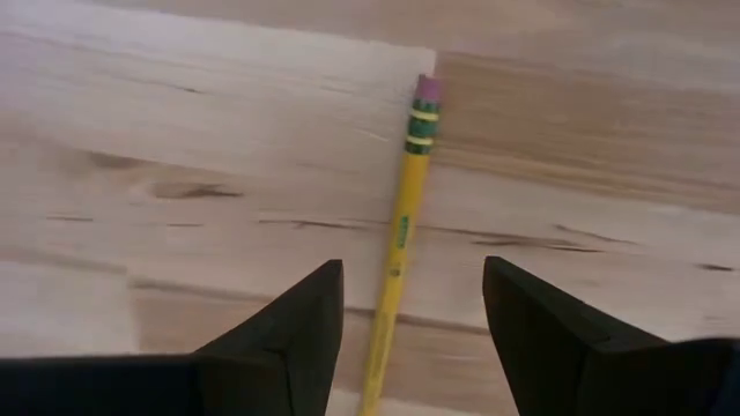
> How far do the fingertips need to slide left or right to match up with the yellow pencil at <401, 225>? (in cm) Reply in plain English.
Roughly 0.3 centimeters to the left for the yellow pencil at <401, 225>.
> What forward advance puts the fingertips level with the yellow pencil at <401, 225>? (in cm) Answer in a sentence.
That'd be 0.9 centimeters.
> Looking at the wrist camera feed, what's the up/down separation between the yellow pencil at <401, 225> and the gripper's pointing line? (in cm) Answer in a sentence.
Offset is 1.0 centimeters up.
